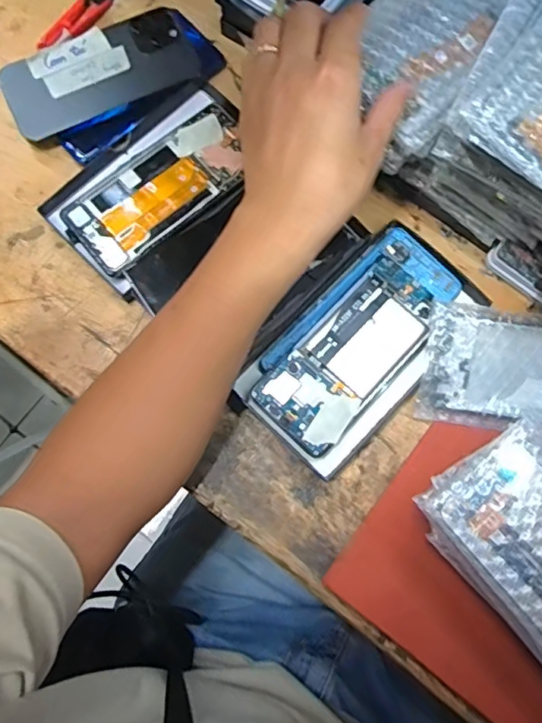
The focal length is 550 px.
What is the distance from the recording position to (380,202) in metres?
0.46

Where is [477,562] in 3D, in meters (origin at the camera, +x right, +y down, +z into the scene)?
(0.126, 0.123, 0.338)

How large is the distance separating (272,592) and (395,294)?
1.067 feet

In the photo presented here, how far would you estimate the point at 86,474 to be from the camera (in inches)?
13.41

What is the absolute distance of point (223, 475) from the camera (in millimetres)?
408

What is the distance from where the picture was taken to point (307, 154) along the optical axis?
1.039 feet

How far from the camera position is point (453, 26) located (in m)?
0.38

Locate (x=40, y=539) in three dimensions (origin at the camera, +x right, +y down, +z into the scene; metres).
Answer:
(-0.131, 0.102, 0.315)

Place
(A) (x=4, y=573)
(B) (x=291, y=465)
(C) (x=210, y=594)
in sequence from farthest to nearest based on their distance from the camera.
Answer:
(C) (x=210, y=594) → (B) (x=291, y=465) → (A) (x=4, y=573)

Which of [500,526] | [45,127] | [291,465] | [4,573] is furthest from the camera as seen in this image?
[45,127]

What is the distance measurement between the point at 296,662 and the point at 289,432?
0.23 metres

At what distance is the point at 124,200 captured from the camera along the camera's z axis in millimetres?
443

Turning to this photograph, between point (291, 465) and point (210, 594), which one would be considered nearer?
point (291, 465)

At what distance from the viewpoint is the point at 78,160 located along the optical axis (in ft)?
1.50

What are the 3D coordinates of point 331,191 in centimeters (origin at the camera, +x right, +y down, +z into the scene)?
(3.5, -9.8, 31.9)

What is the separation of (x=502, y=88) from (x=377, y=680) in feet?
1.67

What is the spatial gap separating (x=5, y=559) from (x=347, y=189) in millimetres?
283

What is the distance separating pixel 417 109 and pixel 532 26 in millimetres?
79

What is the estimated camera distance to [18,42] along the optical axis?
1.577 feet

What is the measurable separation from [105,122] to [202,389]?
260 millimetres

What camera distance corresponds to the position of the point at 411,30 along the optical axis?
378 mm

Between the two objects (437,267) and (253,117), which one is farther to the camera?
(437,267)

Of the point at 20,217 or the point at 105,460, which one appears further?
the point at 20,217
